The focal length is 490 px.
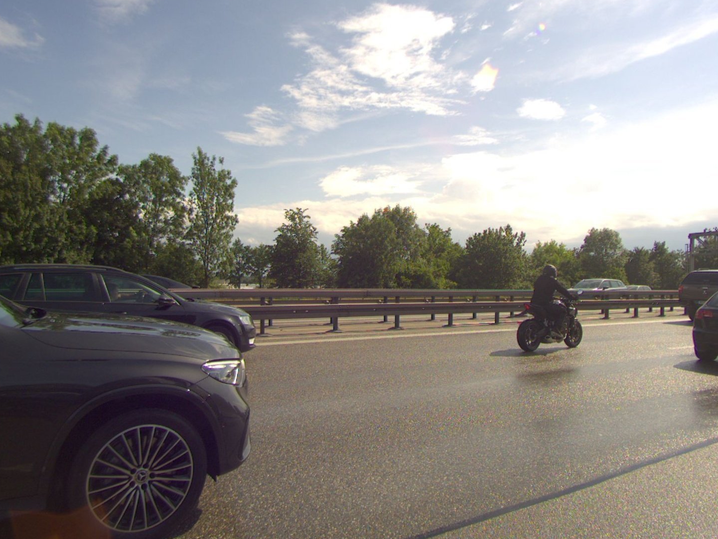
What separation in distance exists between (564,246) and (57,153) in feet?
223

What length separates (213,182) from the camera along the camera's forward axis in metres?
35.5

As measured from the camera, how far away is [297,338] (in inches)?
399

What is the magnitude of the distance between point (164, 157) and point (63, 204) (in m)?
8.38

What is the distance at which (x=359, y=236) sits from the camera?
152 feet

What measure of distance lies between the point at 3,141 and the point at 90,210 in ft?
20.9

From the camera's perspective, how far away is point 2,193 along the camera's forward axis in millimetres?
28037

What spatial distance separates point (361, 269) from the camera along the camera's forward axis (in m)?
43.8

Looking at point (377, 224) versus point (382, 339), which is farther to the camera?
point (377, 224)

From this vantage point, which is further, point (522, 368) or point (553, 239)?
point (553, 239)

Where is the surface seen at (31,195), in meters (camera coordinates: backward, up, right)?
(-27.66, 4.19, -19.31)

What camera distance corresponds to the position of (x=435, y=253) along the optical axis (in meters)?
60.9

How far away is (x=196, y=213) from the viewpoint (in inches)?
1572

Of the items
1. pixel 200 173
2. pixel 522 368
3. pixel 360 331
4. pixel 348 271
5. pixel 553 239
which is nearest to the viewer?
pixel 522 368

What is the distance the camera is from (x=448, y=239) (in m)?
66.1

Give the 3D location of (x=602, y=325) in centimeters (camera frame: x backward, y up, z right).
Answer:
(-1486, -156, 708)

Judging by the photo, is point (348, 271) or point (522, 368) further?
point (348, 271)

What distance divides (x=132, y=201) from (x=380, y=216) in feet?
70.0

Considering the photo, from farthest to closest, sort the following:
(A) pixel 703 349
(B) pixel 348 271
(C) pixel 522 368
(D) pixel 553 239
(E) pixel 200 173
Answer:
(D) pixel 553 239
(B) pixel 348 271
(E) pixel 200 173
(A) pixel 703 349
(C) pixel 522 368

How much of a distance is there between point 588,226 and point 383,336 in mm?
66612

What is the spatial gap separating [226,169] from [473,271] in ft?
90.3

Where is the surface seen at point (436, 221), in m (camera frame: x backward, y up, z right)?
(-66.64, 6.19, 10.27)

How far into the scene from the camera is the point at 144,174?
1511 inches
